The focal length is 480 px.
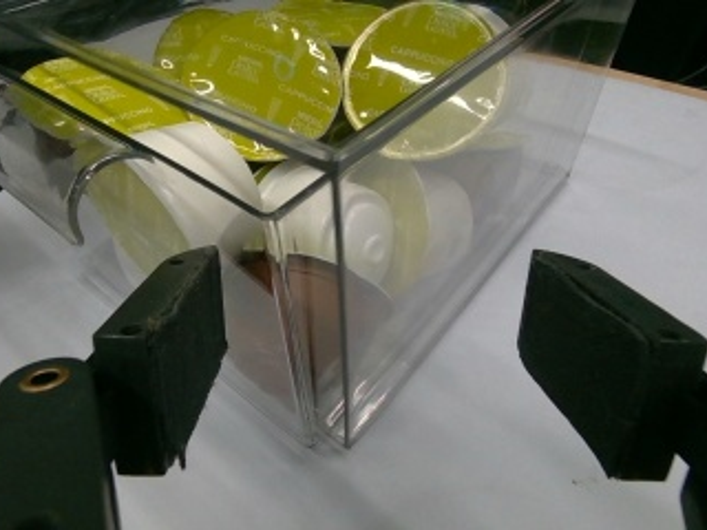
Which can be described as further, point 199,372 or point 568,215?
point 568,215

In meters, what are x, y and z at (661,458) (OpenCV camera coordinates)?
(0.046, 0.029, 0.074)

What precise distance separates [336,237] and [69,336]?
0.160 metres

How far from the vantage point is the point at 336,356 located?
11.8 centimetres

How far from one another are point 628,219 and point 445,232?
0.465ft

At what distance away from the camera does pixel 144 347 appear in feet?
0.207

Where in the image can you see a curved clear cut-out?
(87,184)

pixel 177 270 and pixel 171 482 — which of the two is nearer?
pixel 177 270

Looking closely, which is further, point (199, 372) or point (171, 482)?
point (171, 482)

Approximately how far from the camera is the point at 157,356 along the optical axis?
0.065 meters

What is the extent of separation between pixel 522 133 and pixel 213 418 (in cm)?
14.2

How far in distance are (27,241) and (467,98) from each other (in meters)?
0.230

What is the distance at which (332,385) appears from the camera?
0.130m

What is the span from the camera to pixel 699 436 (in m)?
0.069

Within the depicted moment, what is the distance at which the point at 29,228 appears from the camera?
0.243 m

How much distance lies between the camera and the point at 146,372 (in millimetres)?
64

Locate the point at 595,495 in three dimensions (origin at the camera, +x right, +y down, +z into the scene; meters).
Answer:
(0.074, 0.070, 0.149)

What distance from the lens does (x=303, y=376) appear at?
12.6 cm
